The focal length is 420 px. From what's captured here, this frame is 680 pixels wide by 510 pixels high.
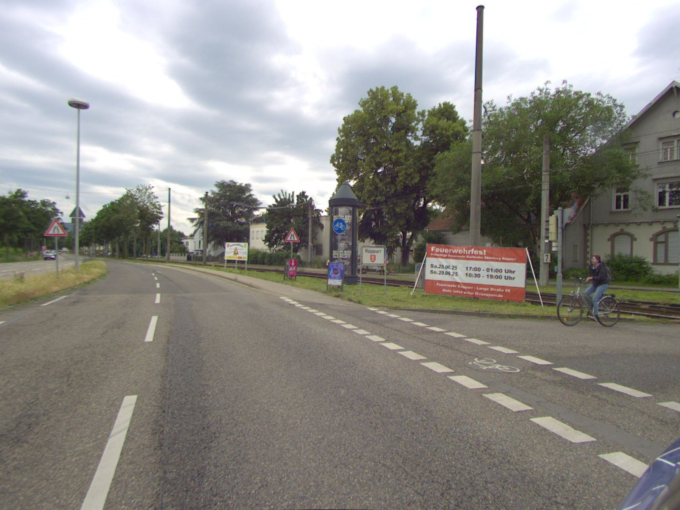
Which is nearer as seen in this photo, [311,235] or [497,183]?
[497,183]

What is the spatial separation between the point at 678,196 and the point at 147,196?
77288 mm

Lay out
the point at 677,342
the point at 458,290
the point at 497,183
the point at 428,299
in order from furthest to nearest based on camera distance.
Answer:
the point at 497,183 > the point at 458,290 > the point at 428,299 > the point at 677,342

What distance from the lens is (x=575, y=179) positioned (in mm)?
31627

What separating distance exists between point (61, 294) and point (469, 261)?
47.6ft

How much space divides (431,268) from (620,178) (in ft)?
84.9

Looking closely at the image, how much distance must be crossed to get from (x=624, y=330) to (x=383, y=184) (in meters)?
41.3

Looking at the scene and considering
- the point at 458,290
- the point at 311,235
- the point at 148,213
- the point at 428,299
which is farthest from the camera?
the point at 148,213

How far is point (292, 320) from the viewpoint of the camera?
9.65 meters

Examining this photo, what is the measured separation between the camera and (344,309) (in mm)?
11693

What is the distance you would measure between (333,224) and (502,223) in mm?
24047

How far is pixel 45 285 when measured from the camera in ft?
49.1

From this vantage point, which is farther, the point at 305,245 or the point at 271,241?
the point at 271,241

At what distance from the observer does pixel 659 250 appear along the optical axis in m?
34.0

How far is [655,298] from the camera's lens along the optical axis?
60.4 ft

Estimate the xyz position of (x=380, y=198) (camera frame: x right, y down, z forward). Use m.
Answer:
(4.63, -6.24, 48.65)

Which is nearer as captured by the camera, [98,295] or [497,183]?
[98,295]

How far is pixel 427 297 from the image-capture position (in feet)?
48.1

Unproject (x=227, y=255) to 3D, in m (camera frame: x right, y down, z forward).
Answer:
(-10.28, 0.02, 38.41)

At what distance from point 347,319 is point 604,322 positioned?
6.33 metres

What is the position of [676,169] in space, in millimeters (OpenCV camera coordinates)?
(25909, -6328, 32971)

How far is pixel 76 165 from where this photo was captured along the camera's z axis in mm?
24551

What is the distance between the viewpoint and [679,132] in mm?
32878
